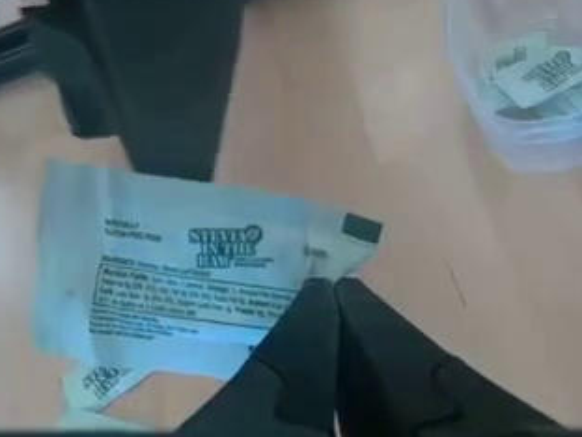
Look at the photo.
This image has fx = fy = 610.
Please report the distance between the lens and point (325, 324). 8.8 centimeters.
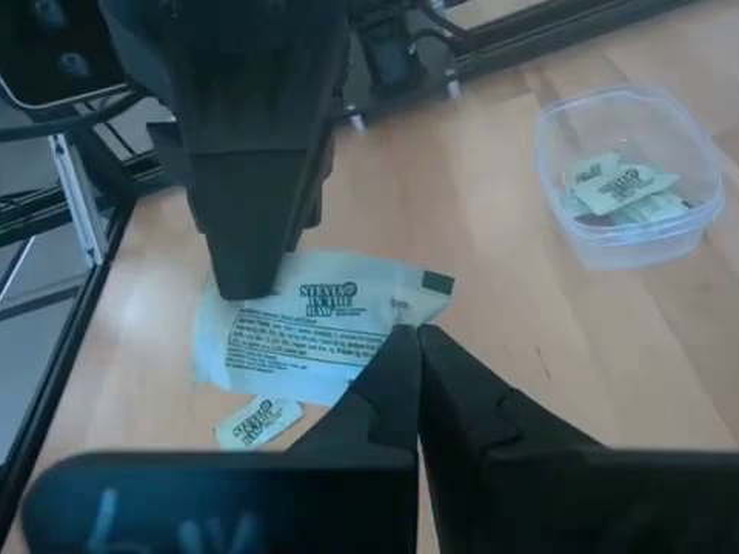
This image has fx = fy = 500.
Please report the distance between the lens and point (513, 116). 47.1 centimeters.
